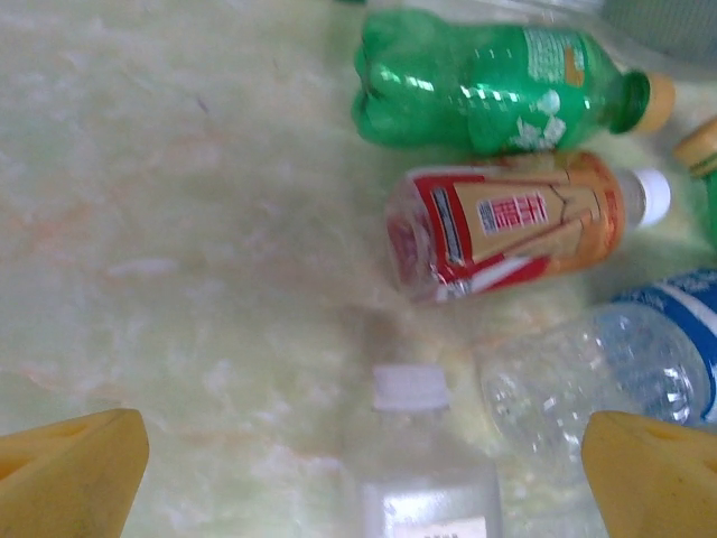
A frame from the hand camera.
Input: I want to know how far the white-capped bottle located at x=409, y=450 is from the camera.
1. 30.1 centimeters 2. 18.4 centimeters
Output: 2
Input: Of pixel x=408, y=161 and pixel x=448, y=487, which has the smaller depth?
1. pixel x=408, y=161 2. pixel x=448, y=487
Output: 2
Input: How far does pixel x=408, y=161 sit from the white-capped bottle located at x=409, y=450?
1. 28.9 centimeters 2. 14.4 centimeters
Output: 2
